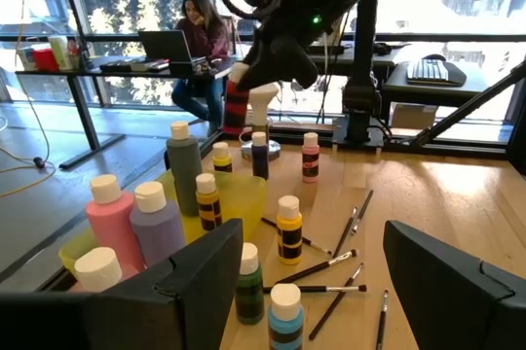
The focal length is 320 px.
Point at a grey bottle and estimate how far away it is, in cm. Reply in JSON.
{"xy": [181, 145], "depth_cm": 49.0}
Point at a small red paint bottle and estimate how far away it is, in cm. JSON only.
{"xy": [310, 147], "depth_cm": 62.0}
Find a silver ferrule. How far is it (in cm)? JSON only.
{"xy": [346, 256], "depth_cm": 45.8}
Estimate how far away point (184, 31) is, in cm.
245.4
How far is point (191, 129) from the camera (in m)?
3.12
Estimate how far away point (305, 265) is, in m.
0.45
